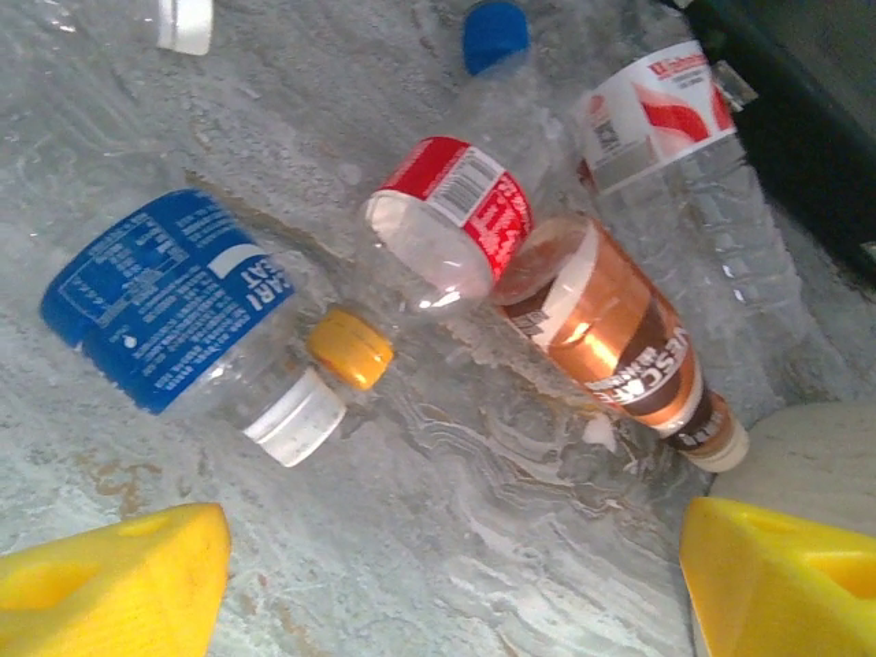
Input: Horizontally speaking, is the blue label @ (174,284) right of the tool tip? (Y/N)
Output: N.
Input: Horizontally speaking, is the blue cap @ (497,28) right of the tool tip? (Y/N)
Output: Y.
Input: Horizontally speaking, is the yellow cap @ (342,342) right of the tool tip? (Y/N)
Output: N.
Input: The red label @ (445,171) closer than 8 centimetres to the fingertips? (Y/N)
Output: N.
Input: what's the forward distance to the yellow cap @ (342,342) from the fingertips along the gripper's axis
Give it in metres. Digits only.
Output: 0.100
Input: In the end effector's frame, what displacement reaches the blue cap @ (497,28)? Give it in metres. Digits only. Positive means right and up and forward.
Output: (0.020, 0.090, 0.202)
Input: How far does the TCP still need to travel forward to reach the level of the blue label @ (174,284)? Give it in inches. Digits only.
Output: 2.8
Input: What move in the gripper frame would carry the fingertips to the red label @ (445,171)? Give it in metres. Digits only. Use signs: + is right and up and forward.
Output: (-0.003, 0.039, 0.134)
